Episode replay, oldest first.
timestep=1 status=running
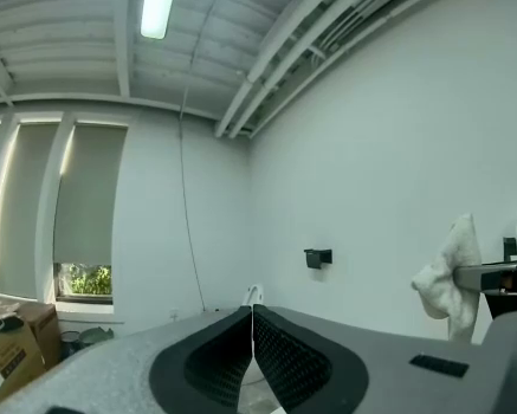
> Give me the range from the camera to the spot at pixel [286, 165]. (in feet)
~5.5 ft
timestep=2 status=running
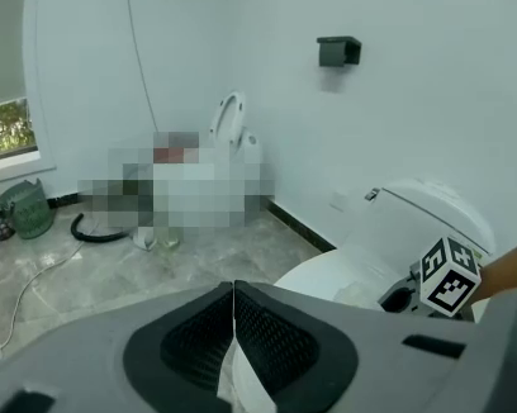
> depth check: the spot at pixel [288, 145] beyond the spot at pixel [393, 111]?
yes
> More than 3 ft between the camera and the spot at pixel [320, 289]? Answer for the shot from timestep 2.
no
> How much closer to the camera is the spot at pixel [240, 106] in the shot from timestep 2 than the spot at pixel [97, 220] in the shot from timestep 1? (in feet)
1.8 ft
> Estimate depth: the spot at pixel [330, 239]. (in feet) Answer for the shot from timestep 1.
~3.9 ft
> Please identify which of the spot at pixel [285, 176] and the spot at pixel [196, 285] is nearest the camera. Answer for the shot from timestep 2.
the spot at pixel [196, 285]
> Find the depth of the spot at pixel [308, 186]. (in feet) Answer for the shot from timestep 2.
~3.7 ft
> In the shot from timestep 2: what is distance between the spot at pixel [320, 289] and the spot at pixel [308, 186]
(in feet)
~2.5 ft
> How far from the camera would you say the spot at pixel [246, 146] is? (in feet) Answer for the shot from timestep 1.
~7.8 ft
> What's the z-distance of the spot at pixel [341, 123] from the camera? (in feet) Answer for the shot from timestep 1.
~3.9 ft
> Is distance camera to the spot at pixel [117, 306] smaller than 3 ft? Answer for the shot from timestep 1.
no
